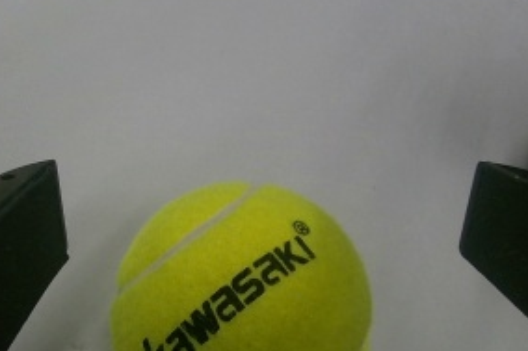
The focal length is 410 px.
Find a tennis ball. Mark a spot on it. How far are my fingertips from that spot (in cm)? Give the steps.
Where the fingertips would meet: pixel (255, 176), depth ≈ 11.2 cm
Tennis ball: pixel (242, 307), depth ≈ 7.6 cm
Forward = object depth - fingertip depth = 7.6 - 11.2 = -3.6 cm
Right of the fingertips ≈ -0.6 cm
Down from the fingertips ≈ 2.4 cm
Total distance = √(forward² + right² + down²) = √((-3.6)² + (-0.6)² + 2.4²) = 4.4 cm
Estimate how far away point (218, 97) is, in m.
0.183
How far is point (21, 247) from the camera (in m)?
0.077
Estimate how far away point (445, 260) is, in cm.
17.8
